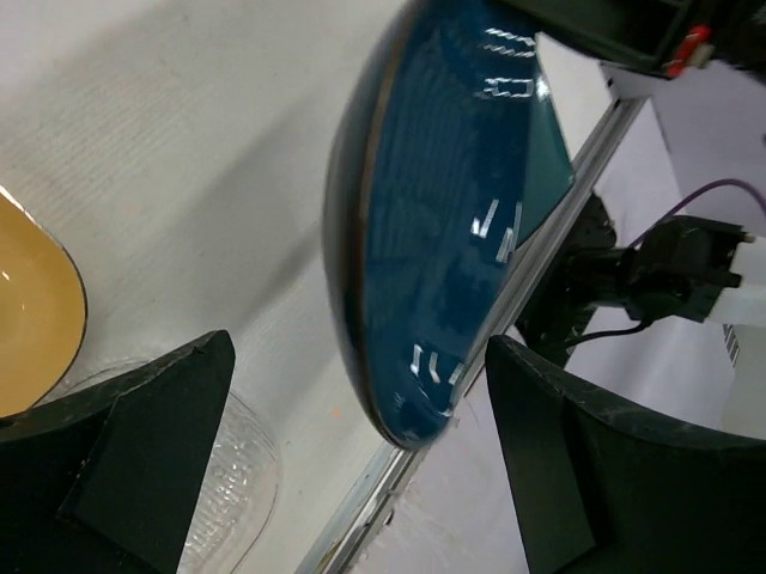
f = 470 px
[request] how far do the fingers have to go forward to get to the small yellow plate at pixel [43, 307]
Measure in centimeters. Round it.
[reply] 5 centimeters
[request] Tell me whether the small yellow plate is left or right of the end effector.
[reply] left
